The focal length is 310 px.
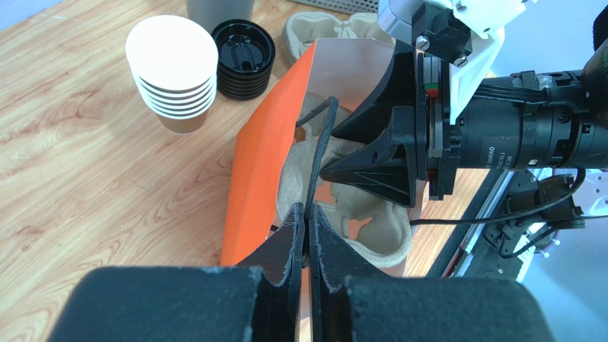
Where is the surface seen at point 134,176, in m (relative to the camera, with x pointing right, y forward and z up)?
(-0.240, 0.423, -0.004)

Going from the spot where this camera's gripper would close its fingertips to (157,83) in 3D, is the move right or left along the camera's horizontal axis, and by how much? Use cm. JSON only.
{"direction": "left", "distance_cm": 15.1}

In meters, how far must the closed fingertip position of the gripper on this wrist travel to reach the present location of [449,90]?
0.10

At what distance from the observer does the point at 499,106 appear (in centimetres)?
16.9

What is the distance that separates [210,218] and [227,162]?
0.09m

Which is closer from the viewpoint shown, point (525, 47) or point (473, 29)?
point (473, 29)

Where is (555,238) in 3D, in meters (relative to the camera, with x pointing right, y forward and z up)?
(0.509, 0.628, -0.132)

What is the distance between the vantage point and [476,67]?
0.439 feet

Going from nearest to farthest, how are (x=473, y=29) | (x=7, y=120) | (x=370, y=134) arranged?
(x=473, y=29), (x=370, y=134), (x=7, y=120)

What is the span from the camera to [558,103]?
15.9cm

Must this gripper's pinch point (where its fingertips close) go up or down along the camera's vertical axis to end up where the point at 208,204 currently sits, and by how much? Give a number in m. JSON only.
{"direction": "down", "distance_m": 0.025}

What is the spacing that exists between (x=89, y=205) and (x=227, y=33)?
297 millimetres

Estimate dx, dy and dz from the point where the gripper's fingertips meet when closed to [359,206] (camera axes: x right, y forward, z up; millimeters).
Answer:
(45, 114, -9)

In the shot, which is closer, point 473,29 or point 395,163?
point 473,29

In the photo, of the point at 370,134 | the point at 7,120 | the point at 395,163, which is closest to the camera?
the point at 395,163

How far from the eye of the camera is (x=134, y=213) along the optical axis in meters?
0.41

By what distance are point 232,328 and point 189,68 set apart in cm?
34.2

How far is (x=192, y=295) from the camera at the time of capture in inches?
1.22

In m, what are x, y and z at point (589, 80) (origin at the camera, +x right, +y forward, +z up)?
(0.135, 0.147, 0.045)

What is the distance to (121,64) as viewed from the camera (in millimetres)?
455

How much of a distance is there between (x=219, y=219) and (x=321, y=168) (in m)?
0.24

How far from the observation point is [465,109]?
0.570 ft

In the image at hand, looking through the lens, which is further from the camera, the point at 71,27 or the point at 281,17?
the point at 281,17

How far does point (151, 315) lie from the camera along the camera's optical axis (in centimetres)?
3.0

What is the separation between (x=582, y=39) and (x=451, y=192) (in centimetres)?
65.0

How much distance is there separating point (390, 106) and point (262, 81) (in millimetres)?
282

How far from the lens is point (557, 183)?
1.607 feet
